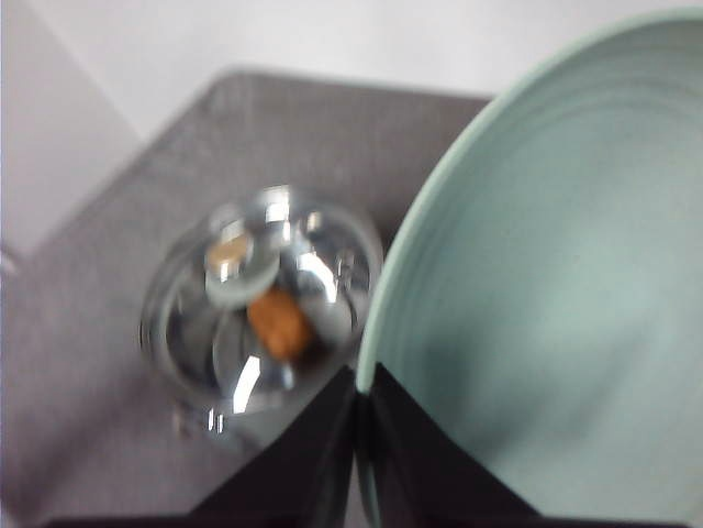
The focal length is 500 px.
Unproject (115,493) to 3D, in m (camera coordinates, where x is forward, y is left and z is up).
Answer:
(0.530, 0.260, -0.245)

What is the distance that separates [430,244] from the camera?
0.428 ft

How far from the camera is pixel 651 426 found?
16.9 centimetres

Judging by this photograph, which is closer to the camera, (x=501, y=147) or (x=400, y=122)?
(x=501, y=147)

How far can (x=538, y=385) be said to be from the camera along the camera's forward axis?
0.161 m

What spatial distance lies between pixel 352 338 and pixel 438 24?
504mm

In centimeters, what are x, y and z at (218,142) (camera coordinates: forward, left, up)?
(87.2, 25.0, 21.0)

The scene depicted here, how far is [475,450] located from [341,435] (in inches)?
2.96

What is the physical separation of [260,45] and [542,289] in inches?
35.88

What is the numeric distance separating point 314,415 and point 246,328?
46.9cm

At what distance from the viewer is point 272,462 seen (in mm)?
80

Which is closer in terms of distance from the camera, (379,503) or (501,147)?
(379,503)

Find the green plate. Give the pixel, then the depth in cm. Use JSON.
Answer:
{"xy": [549, 286], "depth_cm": 15.9}

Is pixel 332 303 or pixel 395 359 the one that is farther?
pixel 332 303

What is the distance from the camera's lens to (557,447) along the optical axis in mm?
163

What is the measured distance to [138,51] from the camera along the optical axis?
3.886 ft

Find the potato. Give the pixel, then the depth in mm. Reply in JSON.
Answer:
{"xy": [279, 323], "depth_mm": 478}

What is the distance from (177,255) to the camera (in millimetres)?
515

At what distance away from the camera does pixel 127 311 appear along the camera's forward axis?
68.3 centimetres
